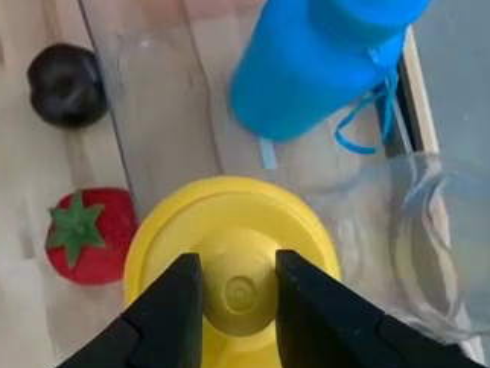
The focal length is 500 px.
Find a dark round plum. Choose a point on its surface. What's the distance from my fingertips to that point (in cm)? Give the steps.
Where the fingertips would meet: at (248, 279), depth ≈ 10.9 cm
Dark round plum: at (69, 101), depth ≈ 31.8 cm
Ahead = object depth − fingertip depth = 31.8 − 10.9 = 20.9 cm
Right of the fingertips ≈ -9.4 cm
Down from the fingertips ≈ -7.9 cm
Straight-line distance = √(ahead² + right² + down²) = √(20.9² + (-9.4)² + (-7.9)²) = 24.2 cm
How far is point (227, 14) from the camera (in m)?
0.381
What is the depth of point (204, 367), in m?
0.111
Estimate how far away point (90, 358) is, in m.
0.063
